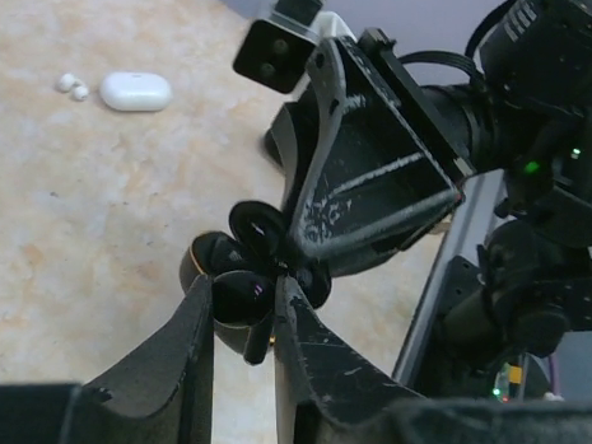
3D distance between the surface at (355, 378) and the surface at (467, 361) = 16.9 inches.
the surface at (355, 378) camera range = 3.3 inches.
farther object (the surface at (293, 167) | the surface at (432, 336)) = The surface at (432, 336).
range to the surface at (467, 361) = 18.9 inches.
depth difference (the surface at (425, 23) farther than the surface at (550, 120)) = 13.9 inches.
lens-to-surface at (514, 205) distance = 13.8 inches.
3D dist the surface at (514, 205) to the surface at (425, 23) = 15.1 inches.
